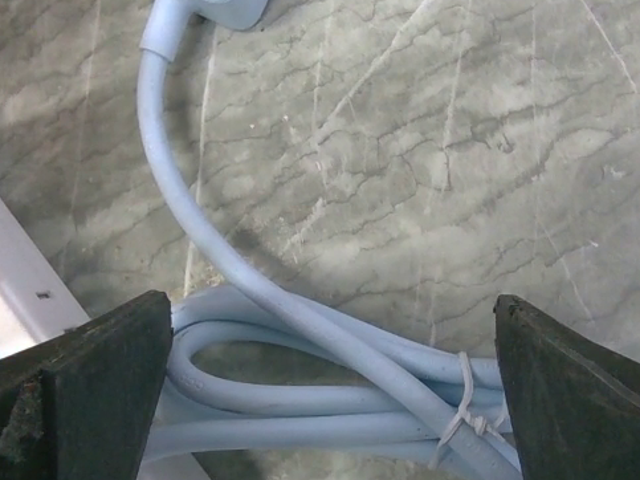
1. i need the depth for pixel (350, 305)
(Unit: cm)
17.3 cm
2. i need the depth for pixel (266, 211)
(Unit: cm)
17.7 cm
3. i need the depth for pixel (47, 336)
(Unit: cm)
16.1 cm
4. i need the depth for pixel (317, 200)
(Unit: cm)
17.5 cm
